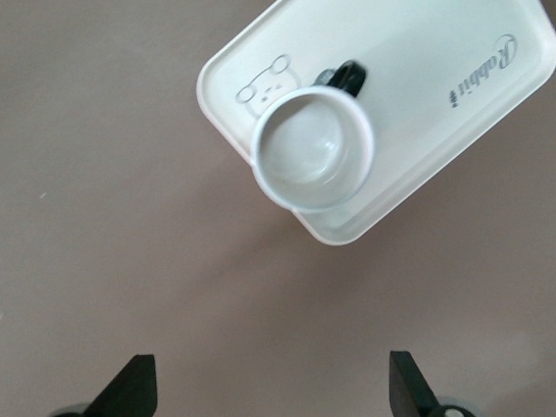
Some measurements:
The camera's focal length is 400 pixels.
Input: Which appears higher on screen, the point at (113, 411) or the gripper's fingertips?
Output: The gripper's fingertips.
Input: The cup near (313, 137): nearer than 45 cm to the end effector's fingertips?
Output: Yes.
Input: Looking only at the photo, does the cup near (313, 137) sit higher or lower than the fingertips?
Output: Higher.
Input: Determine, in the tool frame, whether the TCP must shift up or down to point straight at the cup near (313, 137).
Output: Up.
